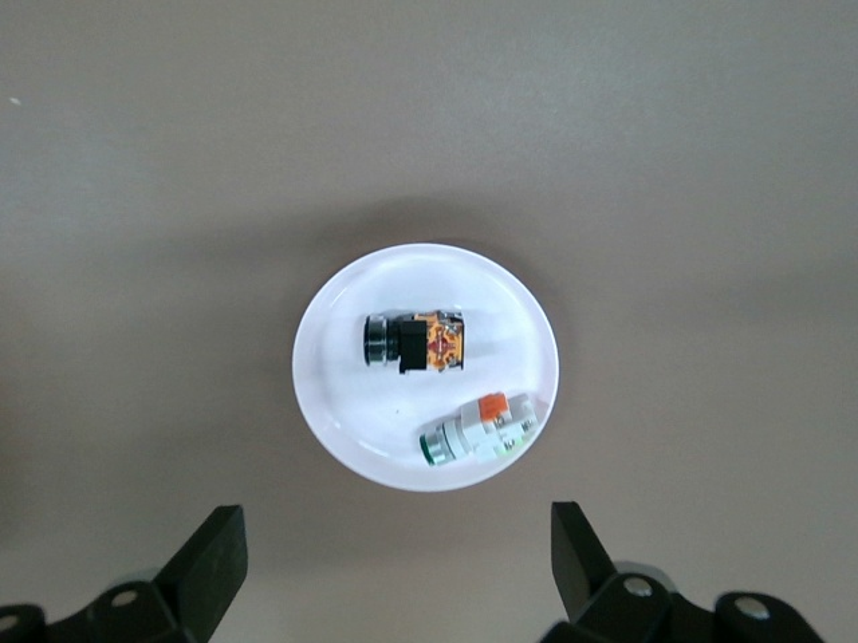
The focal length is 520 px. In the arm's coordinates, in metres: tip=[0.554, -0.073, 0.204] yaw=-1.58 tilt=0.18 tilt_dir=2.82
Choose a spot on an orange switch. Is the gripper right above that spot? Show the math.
Orange switch: at (414, 342)
Going straight down, the gripper lands at: (427, 335)
Offset right in the image ≈ -0.008 m
Offset up in the image ≈ -0.004 m
Image right, in the arm's axes = (cos(yaw), sin(yaw)) = (cos(-1.58), sin(-1.58)) = (-0.009, -1.000)
Image up, in the arm's axes = (-sin(yaw), cos(yaw)) = (1.000, -0.009)
Move = offset right × image right + offset up × image up = -0.008 × (-0.009, -1.000) + (-0.004) × (1.000, -0.009) = (-0.004, 0.008) m
New position = tip + move = (0.554, -0.073) + (-0.004, 0.008) = (0.550, -0.065) m
Length of the move = √((-0.004)² + 0.008²) = 0.009 m
Lined up (within 0.02 m)? 0.009 < 0.02, so yes
